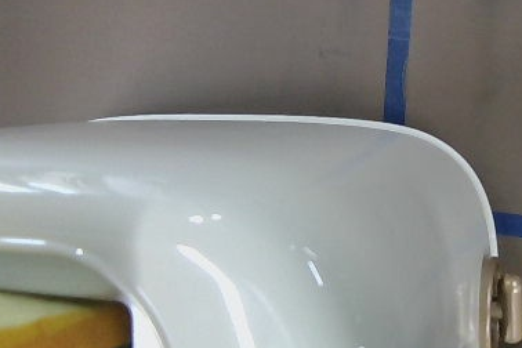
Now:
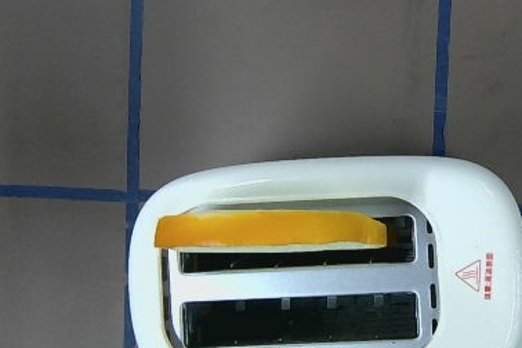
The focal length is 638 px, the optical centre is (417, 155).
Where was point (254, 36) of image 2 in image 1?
out of view
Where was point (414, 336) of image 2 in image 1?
out of view
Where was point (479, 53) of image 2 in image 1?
out of view
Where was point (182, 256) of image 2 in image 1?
out of view
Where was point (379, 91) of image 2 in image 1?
[297, 1]
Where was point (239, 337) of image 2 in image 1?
out of view
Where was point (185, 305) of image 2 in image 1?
out of view
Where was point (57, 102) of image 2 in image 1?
out of view
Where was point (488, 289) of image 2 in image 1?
out of view
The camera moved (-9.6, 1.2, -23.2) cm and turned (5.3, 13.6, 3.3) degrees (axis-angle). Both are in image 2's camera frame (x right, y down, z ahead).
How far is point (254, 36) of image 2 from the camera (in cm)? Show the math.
In image 1: out of view, so can't triangulate
Depth ~ 50.8 cm
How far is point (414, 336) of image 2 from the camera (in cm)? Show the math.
In image 1: out of view, so can't triangulate
Depth ~ 35.3 cm
